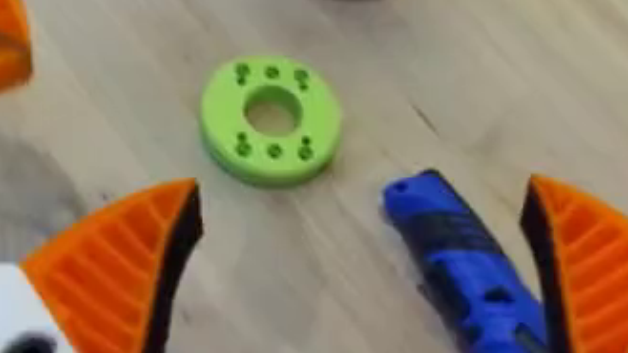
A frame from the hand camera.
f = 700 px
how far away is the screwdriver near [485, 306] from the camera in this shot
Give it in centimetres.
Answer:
It's roughly 39.6 centimetres from the lens.
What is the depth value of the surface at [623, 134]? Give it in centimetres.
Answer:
Close to 52.7 centimetres.
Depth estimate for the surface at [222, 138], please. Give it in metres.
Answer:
Its depth is about 0.434 metres.
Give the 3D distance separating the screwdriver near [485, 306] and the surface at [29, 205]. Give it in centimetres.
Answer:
About 27.0 centimetres, straight-line.
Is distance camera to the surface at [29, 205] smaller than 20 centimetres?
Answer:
no
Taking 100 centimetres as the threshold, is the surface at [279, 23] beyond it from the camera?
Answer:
no
